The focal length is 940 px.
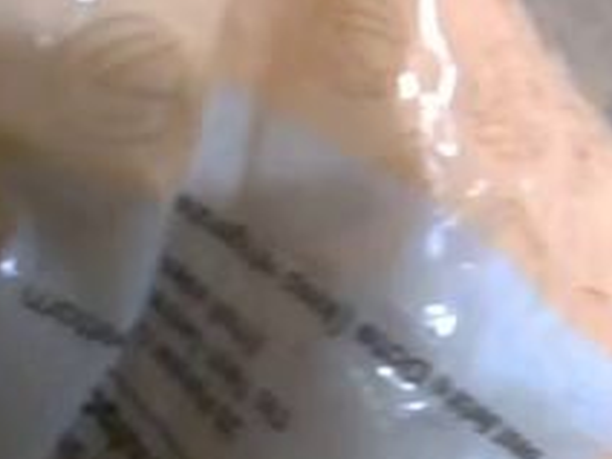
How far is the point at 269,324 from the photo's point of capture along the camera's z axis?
0.204 feet

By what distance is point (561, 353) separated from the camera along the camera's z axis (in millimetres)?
67

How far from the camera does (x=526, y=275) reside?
0.212 feet

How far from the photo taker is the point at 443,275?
0.062 metres

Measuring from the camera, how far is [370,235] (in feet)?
0.201

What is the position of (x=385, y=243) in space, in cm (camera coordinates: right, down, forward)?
(0.5, 0.1, 6.1)

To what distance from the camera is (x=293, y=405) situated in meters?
0.061

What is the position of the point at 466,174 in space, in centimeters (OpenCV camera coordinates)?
(1.0, -0.3, 6.3)

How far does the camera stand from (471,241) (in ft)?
0.205

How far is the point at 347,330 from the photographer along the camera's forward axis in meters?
0.061

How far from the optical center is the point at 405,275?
0.061 m
